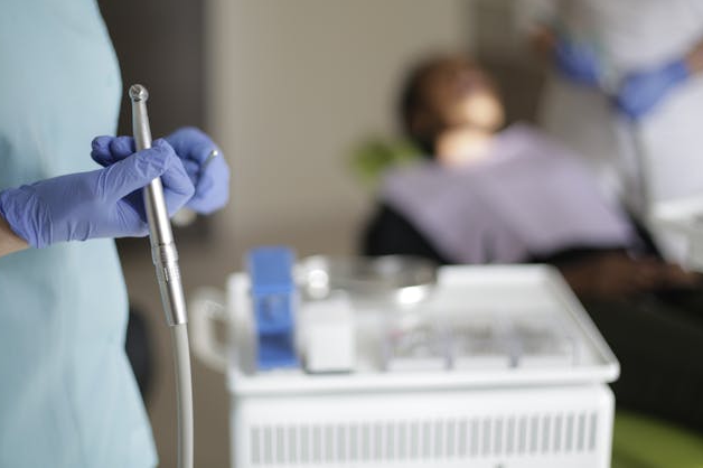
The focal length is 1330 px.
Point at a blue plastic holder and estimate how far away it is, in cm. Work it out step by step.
Position in the image: (273, 305)
Edges: (270, 246), (278, 367)
Size in pixels = sqrt((278 - 270)^2 + (367 - 246)^2) = 121 px
True size: about 9.9 cm
Distance = focal length * true size / size in pixels = 1330 * 9.9 / 121 = 108.8 cm
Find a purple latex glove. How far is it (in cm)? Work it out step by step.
Position in the image: (95, 200)
Edges: (8, 221), (185, 176)
Size in pixels = sqrt((185 - 8)^2 + (221 - 176)^2) = 183 px
True size: about 12.4 cm
Distance = focal length * true size / size in pixels = 1330 * 12.4 / 183 = 90.1 cm
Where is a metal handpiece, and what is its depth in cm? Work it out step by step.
Position in the image: (158, 220)
Edges: (133, 85), (176, 325)
Size in pixels = sqrt((176 - 133)^2 + (325 - 85)^2) = 244 px
True size: about 16.6 cm
Distance = focal length * true size / size in pixels = 1330 * 16.6 / 244 = 90.5 cm
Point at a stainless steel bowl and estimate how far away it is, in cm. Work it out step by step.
Position in the image: (367, 278)
Edges: (296, 275), (434, 280)
Size in pixels = sqrt((434 - 296)^2 + (280 - 275)^2) = 138 px
True size: about 13.2 cm
Distance = focal length * true size / size in pixels = 1330 * 13.2 / 138 = 127.2 cm
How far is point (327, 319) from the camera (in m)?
1.06
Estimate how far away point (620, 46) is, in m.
1.58
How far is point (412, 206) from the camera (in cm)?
180.0
